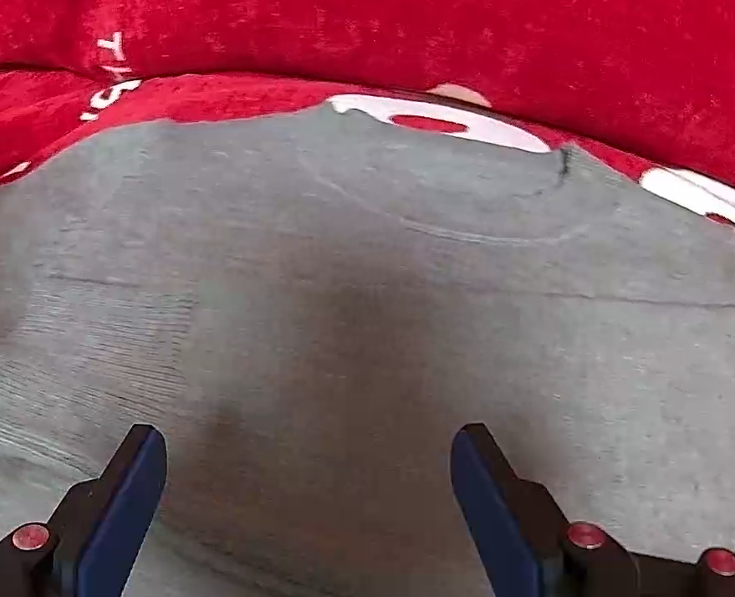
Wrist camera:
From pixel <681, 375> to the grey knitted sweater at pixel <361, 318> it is 0.136 m.
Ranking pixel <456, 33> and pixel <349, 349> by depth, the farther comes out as pixel <456, 33>.
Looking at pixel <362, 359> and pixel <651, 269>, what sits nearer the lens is pixel <362, 359>.
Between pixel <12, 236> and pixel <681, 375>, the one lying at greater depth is pixel <12, 236>.
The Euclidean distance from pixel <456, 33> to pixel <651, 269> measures 0.157 m.
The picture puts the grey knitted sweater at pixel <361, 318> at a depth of 0.194 m.
